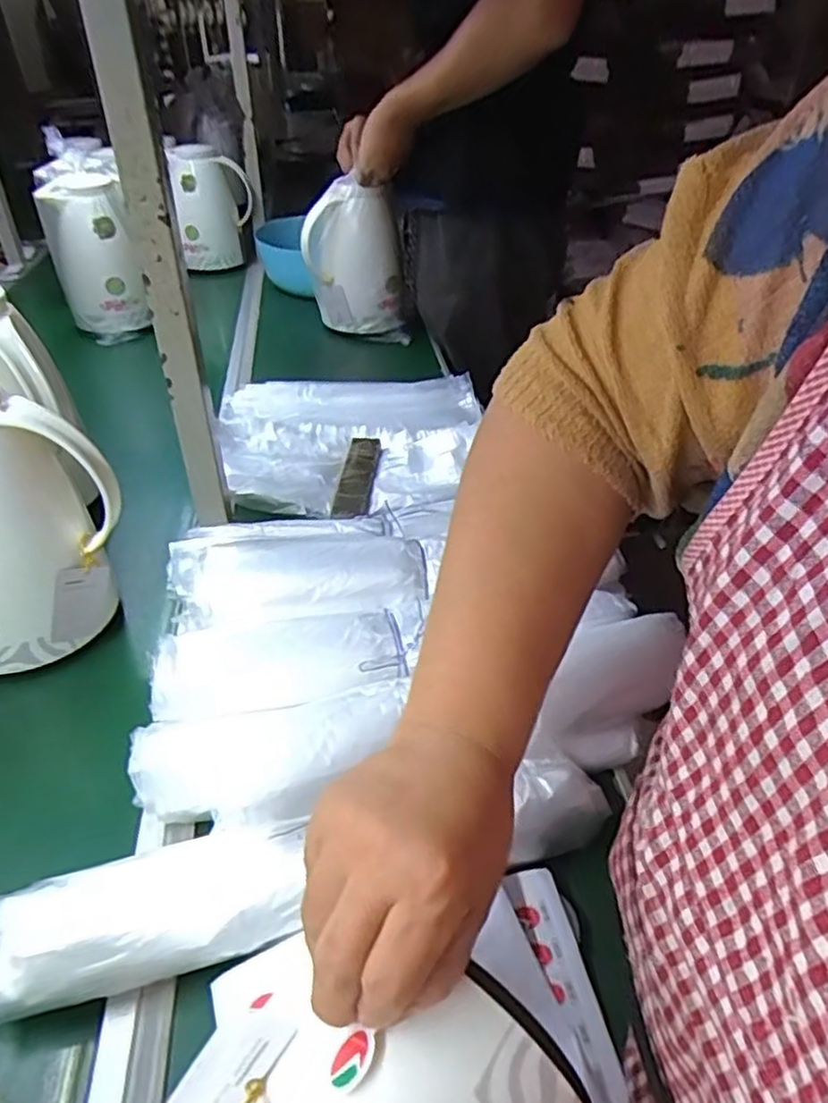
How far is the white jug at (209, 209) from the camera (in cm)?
156.7
